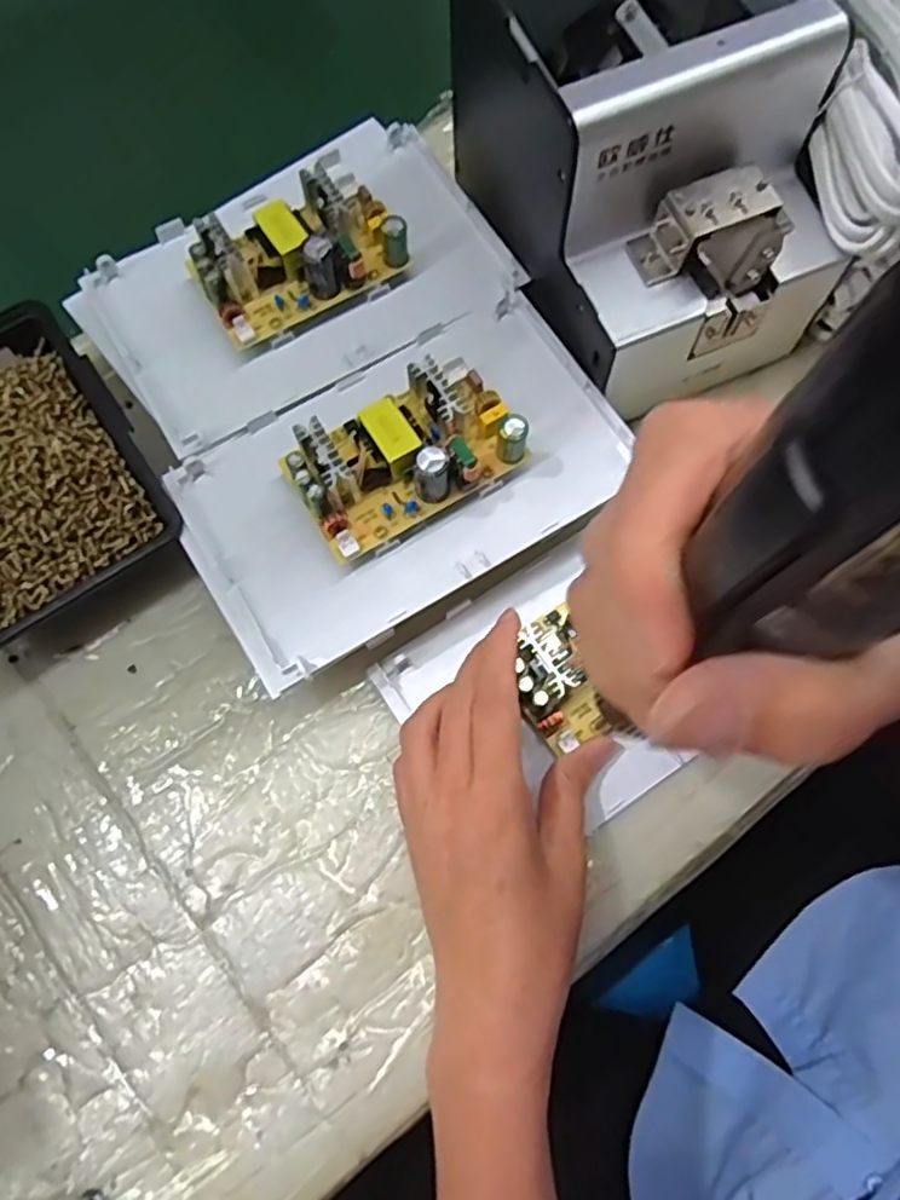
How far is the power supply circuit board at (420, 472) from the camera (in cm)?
33.4
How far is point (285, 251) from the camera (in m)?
0.354
